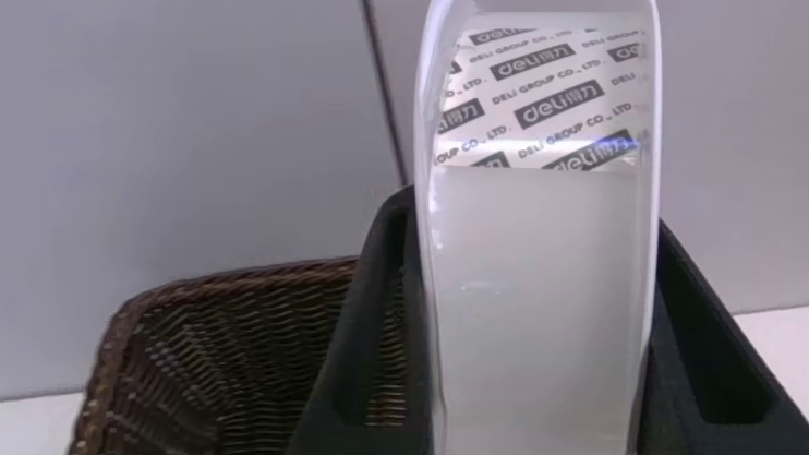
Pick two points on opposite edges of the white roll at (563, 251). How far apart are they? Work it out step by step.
Actual span ≈ 4.3 cm
Edge pixels: (421, 248), (655, 254)
Apparent span = √((655 − 421)² + (254 − 248)²) = 234 px
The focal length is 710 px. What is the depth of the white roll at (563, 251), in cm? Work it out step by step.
Depth = focal length × actual span ÷ apparent span = 710 × 4.3 ÷ 234 = 13.0 cm
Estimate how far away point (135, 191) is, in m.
0.37
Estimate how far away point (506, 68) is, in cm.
14.3
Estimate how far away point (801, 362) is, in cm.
46.2
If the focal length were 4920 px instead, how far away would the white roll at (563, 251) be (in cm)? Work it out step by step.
Depth = focal length × actual span ÷ apparent span = 4920 × 4.3 ÷ 234 = 90.4 cm
